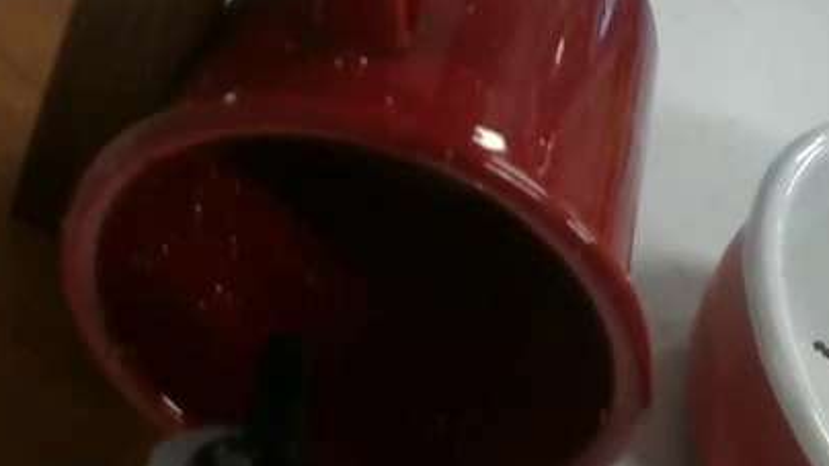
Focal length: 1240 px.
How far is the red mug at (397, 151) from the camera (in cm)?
20.7
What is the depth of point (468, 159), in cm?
18.0
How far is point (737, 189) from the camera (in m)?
0.407
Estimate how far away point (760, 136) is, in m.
0.427
